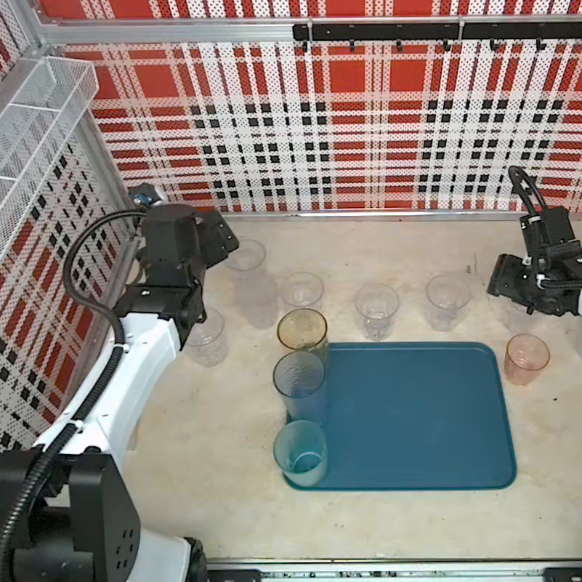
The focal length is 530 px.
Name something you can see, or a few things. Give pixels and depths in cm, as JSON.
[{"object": "blue frosted plastic cup", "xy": [300, 375], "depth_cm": 89.3}, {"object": "green textured plastic cup", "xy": [301, 450], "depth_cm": 87.1}, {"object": "teal plastic tray", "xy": [441, 418], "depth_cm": 91.6}, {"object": "black hook rail", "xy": [397, 33], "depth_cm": 89.7}, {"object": "clear cup beside frosted", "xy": [303, 288], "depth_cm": 106.5}, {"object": "frosted clear plastic cup", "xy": [256, 291], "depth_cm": 99.2}]
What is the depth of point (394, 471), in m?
0.861
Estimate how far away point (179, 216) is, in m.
0.635
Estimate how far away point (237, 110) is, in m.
1.065
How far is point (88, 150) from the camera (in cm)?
107.7
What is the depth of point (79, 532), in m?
0.417
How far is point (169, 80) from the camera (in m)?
1.008
